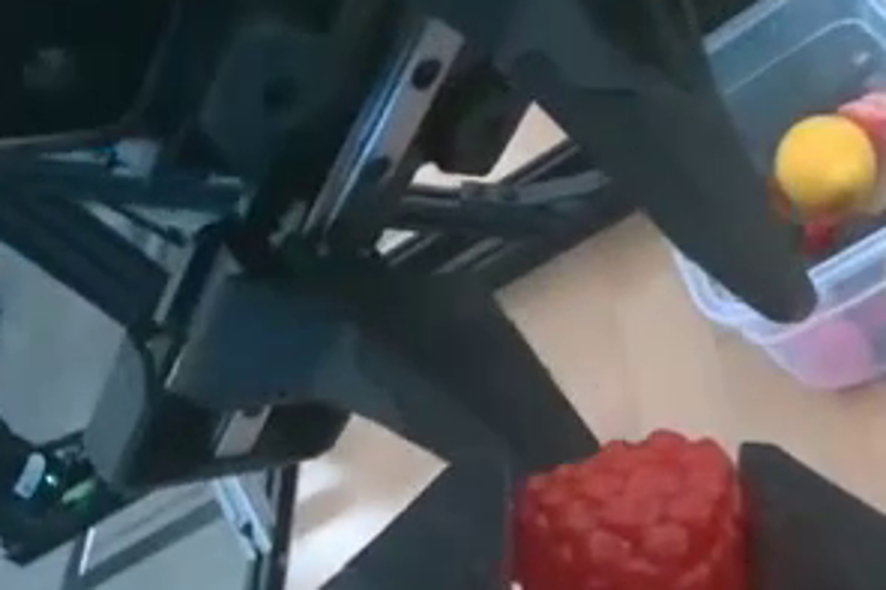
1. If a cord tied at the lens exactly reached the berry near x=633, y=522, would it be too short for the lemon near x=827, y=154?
yes
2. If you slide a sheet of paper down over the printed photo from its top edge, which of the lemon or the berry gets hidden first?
the lemon
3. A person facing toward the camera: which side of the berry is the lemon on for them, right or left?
left
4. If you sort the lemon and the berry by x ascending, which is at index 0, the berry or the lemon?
the berry
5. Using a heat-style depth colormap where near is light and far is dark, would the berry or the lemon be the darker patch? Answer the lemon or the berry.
the lemon
